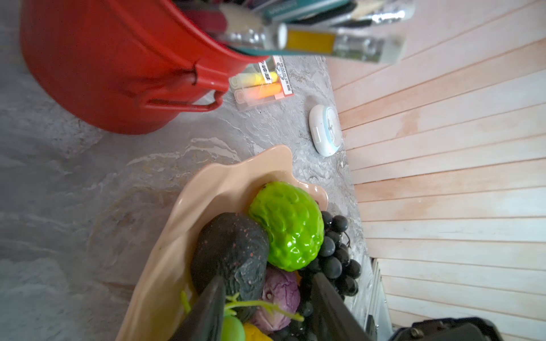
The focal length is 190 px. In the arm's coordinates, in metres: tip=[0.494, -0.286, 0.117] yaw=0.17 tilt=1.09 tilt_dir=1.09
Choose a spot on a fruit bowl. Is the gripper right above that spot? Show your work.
Fruit bowl: pixel (236, 185)
Spot straight below the gripper: (201, 274)
Error right in the image ≈ 0.024 m
Error up in the image ≈ 0.063 m
Image right, in the arm's axes = (cos(yaw), sin(yaw)) = (cos(0.17), sin(0.17)) = (0.986, 0.169)
Image up, in the arm's axes = (-sin(yaw), cos(yaw)) = (-0.169, 0.986)
Move = error right × image right + error up × image up = 0.024 × (0.986, 0.169) + 0.063 × (-0.169, 0.986) = (0.013, 0.066) m
New position = tip + move = (0.494, -0.286) + (0.013, 0.066) = (0.507, -0.220) m
Length of the move = √(0.013² + 0.066²) = 0.067 m
Lined up (within 0.02 m)? 0.067 ≥ 0.02, so no
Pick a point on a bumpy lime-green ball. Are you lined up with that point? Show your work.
Bumpy lime-green ball: pixel (285, 210)
Spot straight below the gripper: (201, 274)
Error right in the image ≈ 0.053 m
Error up in the image ≈ 0.044 m
Image right, in the arm's axes = (cos(yaw), sin(yaw)) = (cos(0.17), sin(0.17)) = (0.986, 0.169)
Image up, in the arm's axes = (-sin(yaw), cos(yaw)) = (-0.169, 0.986)
Move = error right × image right + error up × image up = 0.053 × (0.986, 0.169) + 0.044 × (-0.169, 0.986) = (0.045, 0.052) m
New position = tip + move = (0.494, -0.286) + (0.045, 0.052) = (0.539, -0.234) m
Length of the move = √(0.045² + 0.052²) = 0.069 m
Lined up (within 0.02 m)? 0.069 ≥ 0.02, so no
